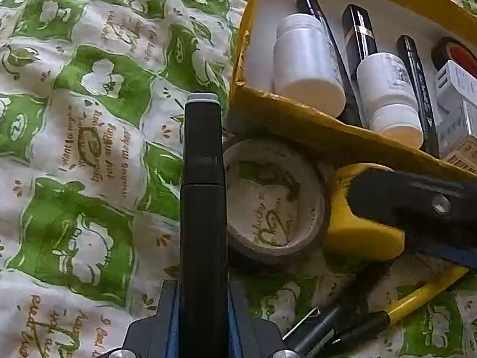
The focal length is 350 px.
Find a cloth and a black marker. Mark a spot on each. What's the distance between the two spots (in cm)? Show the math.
Cloth: pixel (68, 227), depth ≈ 12.1 cm
Black marker: pixel (203, 217), depth ≈ 10.9 cm
Offset in the image plane ≈ 5.0 cm
Depth offset = 12.1 − 10.9 = 1.2 cm
Distance = √(offset in the image plane² + depth offset²) = √(5.0² + 1.2²) = 5.1 cm
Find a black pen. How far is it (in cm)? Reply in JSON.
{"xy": [324, 328], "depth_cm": 13.1}
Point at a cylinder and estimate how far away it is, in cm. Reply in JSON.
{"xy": [361, 230], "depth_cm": 13.1}
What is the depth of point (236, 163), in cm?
15.5
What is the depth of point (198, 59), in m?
0.168
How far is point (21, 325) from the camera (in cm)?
10.2
